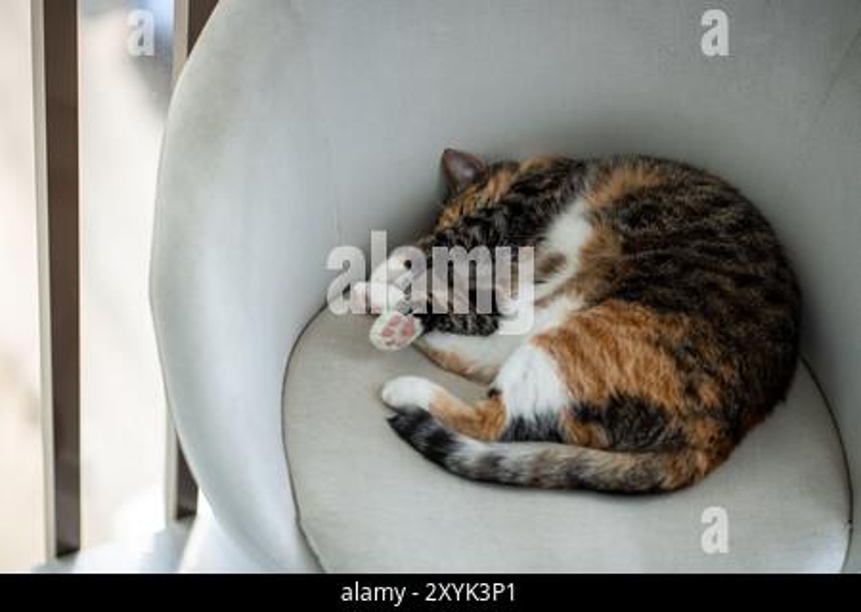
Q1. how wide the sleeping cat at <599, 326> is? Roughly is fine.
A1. Close to 36 cm.

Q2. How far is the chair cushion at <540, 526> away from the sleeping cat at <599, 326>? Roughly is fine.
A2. I'd say 19 cm.

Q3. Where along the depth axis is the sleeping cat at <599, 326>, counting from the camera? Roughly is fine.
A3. The depth is 130 cm.

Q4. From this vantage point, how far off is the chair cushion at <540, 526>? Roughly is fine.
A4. Roughly 122 cm.

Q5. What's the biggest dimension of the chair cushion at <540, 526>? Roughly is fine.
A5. It comes to about 45 cm.

